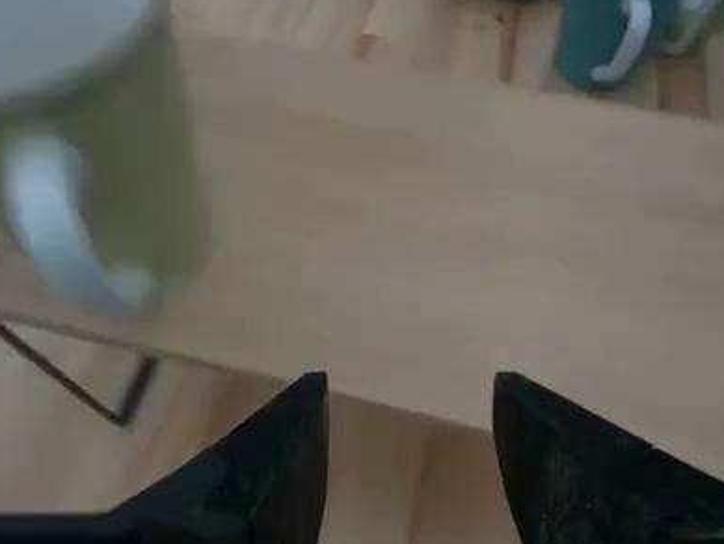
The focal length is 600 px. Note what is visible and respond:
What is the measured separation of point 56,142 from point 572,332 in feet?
0.675

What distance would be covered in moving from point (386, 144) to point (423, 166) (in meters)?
0.024

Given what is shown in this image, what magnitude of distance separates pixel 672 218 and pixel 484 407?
13.8cm

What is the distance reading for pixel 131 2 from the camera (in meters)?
0.185

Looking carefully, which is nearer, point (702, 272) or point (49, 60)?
point (49, 60)

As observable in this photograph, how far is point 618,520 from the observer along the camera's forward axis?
6.4cm

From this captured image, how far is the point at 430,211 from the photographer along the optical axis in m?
0.291

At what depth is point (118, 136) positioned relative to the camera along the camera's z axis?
191 millimetres

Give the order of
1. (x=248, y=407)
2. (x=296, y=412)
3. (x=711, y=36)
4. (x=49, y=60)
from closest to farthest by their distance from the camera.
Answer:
(x=296, y=412)
(x=49, y=60)
(x=248, y=407)
(x=711, y=36)

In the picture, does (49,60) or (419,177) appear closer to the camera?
(49,60)

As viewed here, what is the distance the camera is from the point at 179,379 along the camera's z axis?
39.5 cm

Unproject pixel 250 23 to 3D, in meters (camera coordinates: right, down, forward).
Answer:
(-0.109, -0.242, 0.598)

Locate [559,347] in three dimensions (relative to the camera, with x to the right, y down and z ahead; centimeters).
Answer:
(8.3, 3.2, 25.3)

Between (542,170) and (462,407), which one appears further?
(542,170)

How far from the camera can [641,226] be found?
0.287 metres

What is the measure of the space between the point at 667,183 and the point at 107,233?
0.853 ft

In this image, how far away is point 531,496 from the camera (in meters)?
0.087

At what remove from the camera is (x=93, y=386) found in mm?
389

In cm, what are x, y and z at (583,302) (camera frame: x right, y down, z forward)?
(9.8, 1.4, 26.4)

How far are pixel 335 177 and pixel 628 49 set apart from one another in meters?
0.295

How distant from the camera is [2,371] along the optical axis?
15.58 inches

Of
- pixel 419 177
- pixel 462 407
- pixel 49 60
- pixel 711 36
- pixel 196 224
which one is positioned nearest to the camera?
pixel 49 60

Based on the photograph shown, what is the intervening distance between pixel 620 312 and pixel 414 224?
10.0 cm
